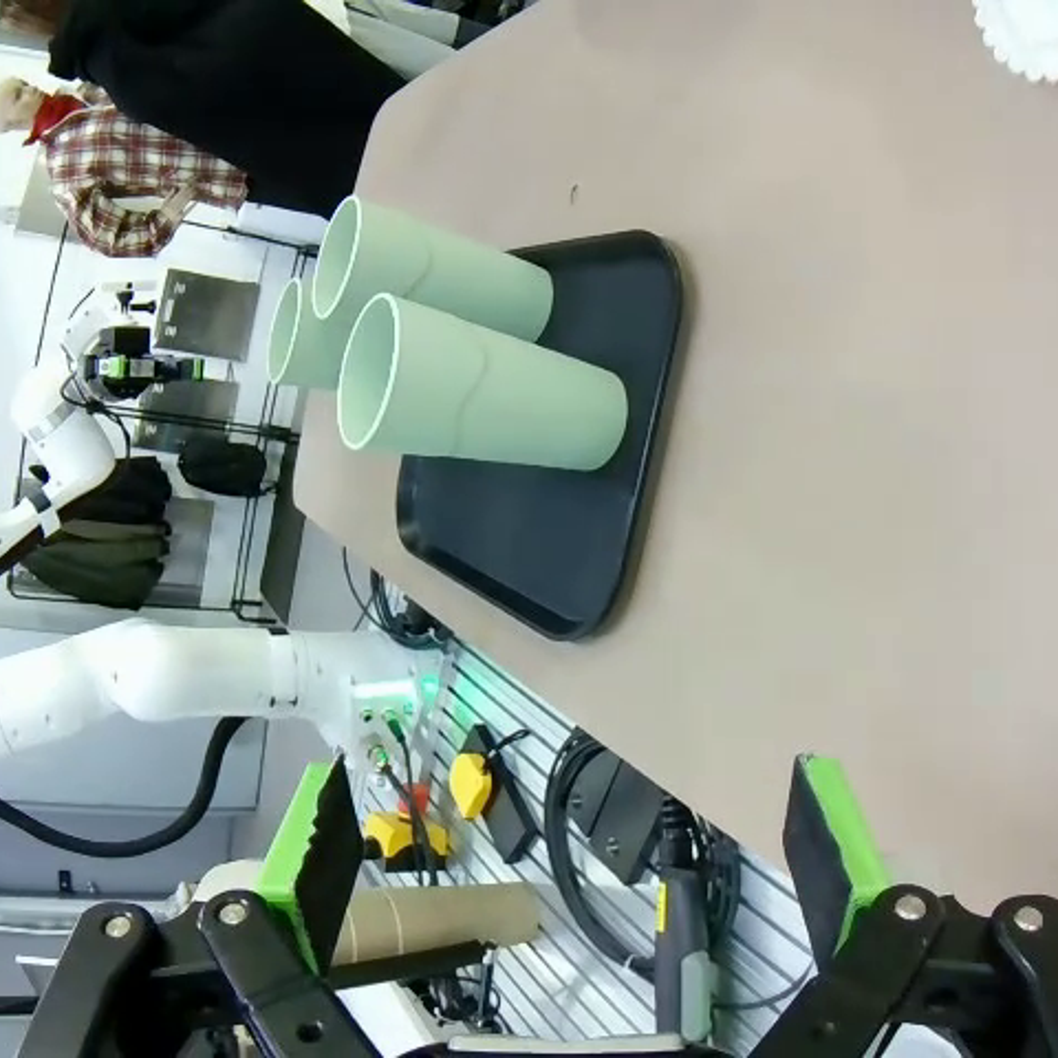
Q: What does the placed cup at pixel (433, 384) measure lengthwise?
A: 17 cm
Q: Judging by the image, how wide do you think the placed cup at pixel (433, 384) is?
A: 7 cm
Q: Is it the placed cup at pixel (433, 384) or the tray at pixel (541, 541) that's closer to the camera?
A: The placed cup
